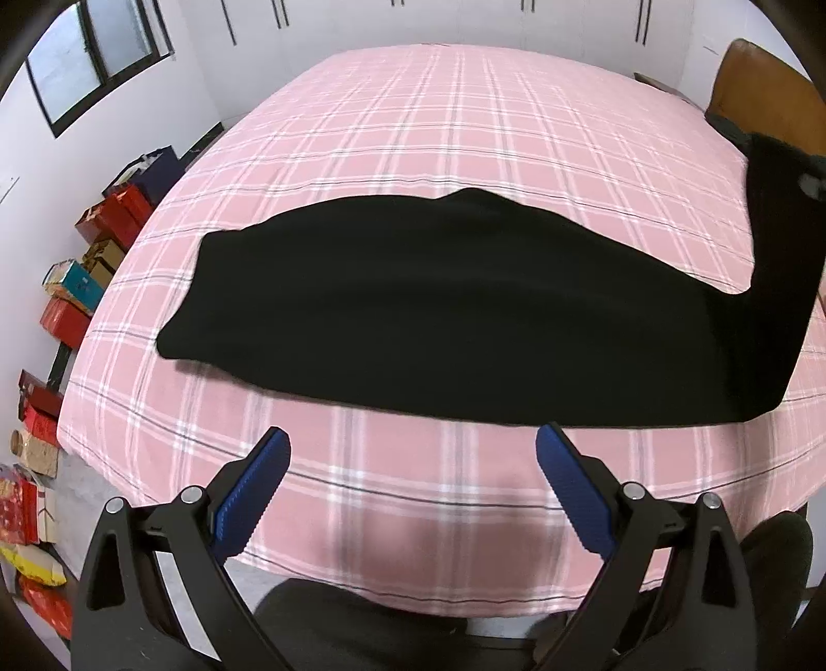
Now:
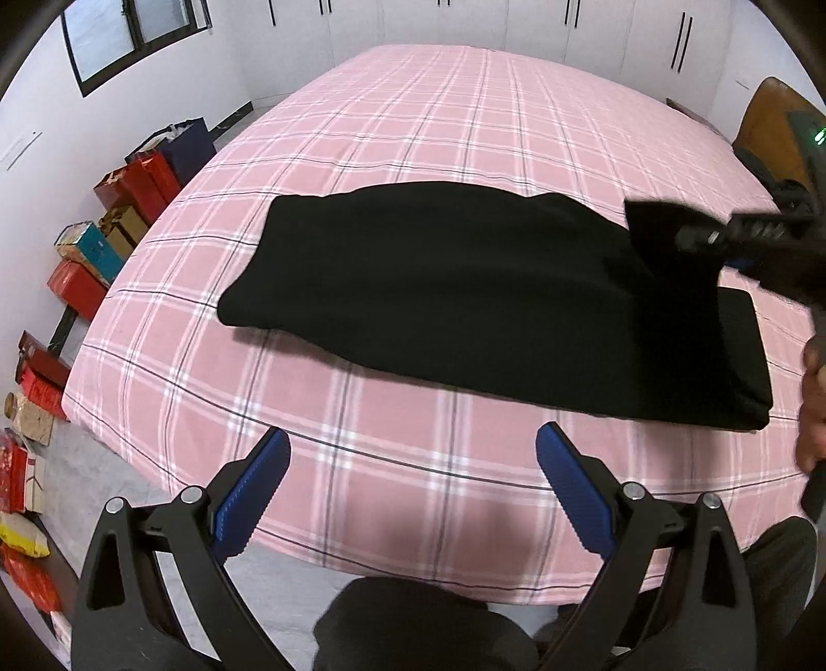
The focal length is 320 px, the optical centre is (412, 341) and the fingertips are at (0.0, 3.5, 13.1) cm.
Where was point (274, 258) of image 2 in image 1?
[206, 292]
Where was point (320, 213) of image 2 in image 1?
[242, 243]
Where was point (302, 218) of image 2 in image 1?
[226, 251]
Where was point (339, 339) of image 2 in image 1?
[256, 364]
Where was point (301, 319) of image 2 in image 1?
[224, 348]
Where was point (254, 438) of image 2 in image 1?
[193, 455]
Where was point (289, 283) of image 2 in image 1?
[213, 316]
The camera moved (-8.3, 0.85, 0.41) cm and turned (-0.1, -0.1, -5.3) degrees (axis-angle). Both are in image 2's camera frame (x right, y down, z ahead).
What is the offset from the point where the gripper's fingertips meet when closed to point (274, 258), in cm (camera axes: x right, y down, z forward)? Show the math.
Same point in image 1: (206, 292)
Lens distortion: too large to triangulate
Estimated depth ≈ 28.2 cm
Right of the camera ≈ -13.4 cm
Down from the camera ≈ -8.0 cm
From the fingertips = (right, down, depth) − fingertips = (-13.4, -8.0, 28.2) − (0.0, 3.5, 13.1) = (-13.4, -11.5, 15.1) cm
Is that point where the fingertips would close? no
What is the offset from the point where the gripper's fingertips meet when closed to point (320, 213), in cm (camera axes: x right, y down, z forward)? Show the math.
Same point in image 1: (242, 243)
Lens distortion: too large to triangulate
Estimated depth ≈ 30.5 cm
Right of the camera ≈ -9.6 cm
Down from the camera ≈ -13.4 cm
From the fingertips = (right, down, depth) − fingertips = (-9.6, -13.4, 30.5) − (0.0, 3.5, 13.1) = (-9.6, -16.9, 17.4) cm
Is that point where the fingertips would close? no
